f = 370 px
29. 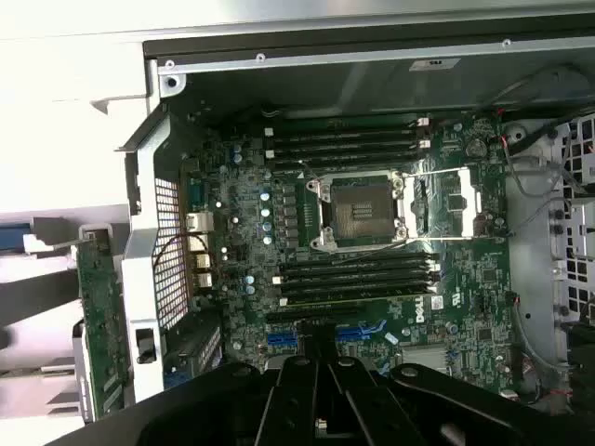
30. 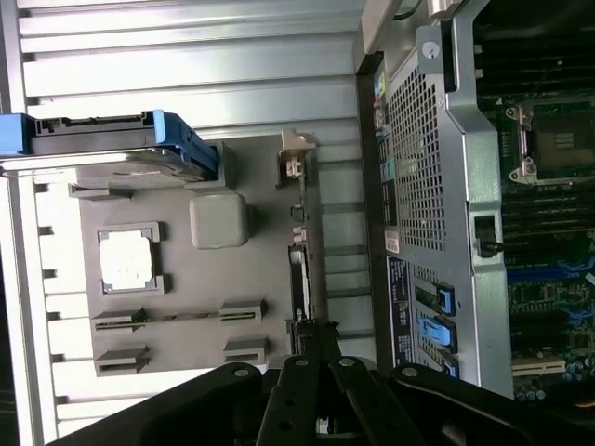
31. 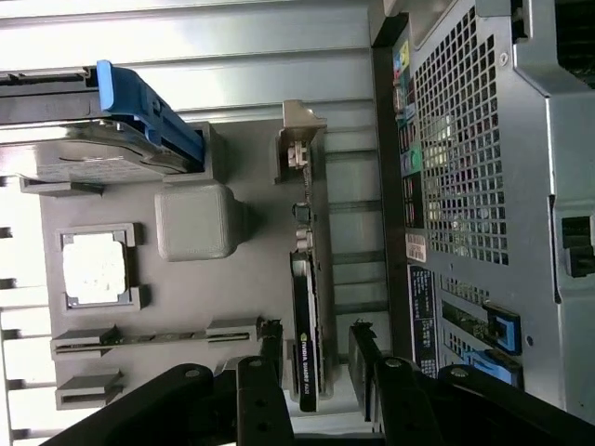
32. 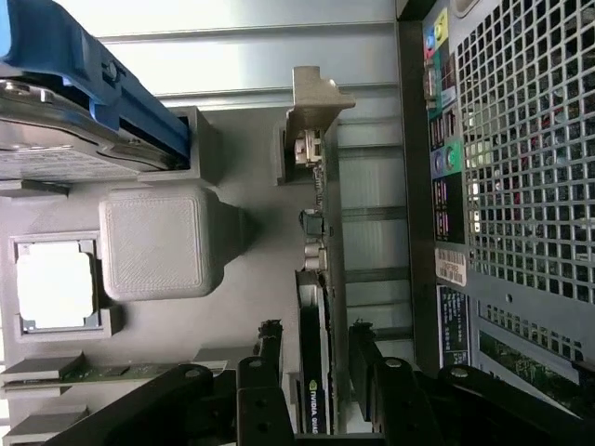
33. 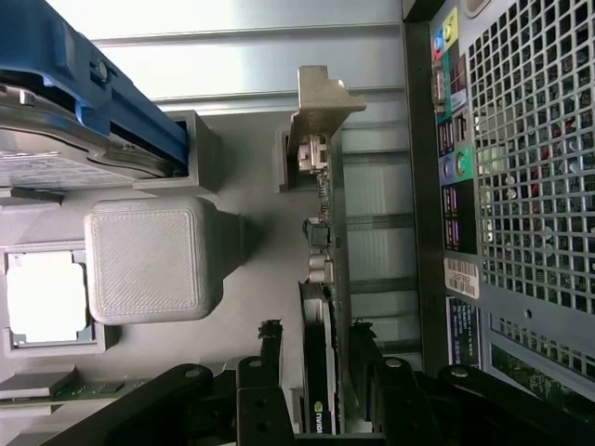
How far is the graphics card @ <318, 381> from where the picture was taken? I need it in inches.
5.9
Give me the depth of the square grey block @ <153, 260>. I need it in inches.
3.2
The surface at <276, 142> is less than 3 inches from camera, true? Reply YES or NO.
NO.
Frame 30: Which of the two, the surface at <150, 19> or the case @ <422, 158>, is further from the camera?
surface at <150, 19>
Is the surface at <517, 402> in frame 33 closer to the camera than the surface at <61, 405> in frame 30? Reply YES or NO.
YES.
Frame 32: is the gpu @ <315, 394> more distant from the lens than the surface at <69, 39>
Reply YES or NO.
YES.
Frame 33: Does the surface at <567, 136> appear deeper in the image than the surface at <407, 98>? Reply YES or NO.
NO.
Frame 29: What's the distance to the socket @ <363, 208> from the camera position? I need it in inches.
13.9
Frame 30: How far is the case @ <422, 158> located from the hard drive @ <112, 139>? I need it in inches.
6.9
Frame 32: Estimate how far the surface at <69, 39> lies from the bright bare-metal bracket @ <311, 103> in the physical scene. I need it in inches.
2.5
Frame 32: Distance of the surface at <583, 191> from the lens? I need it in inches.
4.3
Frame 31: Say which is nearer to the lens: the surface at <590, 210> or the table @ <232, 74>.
surface at <590, 210>
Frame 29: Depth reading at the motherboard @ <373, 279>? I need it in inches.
14.0
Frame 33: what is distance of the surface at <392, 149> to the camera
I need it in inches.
9.0
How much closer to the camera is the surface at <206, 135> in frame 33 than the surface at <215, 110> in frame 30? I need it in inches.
5.4
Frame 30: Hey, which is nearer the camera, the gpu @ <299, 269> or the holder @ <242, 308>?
gpu
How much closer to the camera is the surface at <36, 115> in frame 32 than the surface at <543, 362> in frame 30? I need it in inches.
8.7
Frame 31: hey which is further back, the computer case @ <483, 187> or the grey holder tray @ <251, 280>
grey holder tray
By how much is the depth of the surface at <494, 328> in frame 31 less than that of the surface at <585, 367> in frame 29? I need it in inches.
5.8
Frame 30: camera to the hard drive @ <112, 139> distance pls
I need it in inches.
7.2
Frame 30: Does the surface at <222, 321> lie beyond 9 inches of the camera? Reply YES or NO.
YES.
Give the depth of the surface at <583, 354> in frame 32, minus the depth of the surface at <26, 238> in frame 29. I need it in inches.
-5.2
